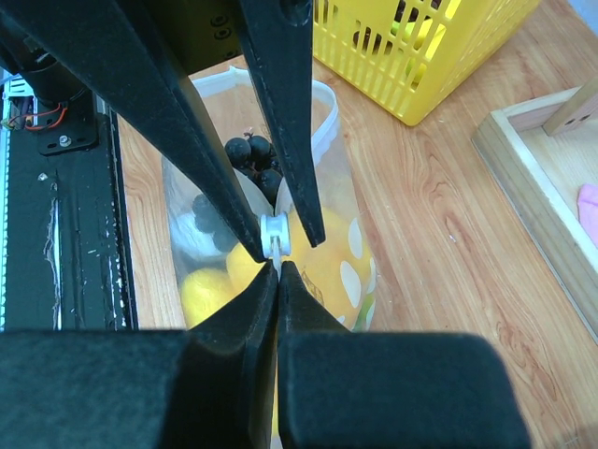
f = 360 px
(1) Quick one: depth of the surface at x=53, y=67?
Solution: Close to 419 mm.
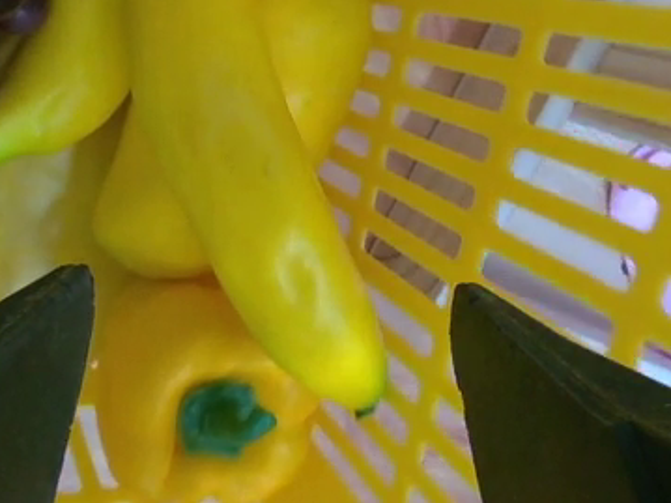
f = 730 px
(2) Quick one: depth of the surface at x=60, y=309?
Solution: Close to 126 mm.
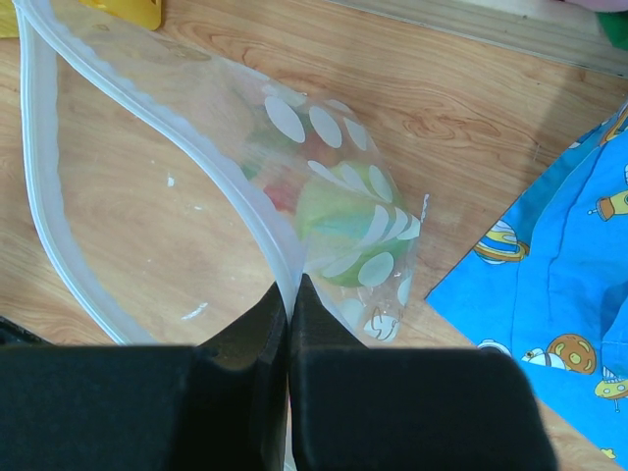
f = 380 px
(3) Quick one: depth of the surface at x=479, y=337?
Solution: Close to 337 mm.
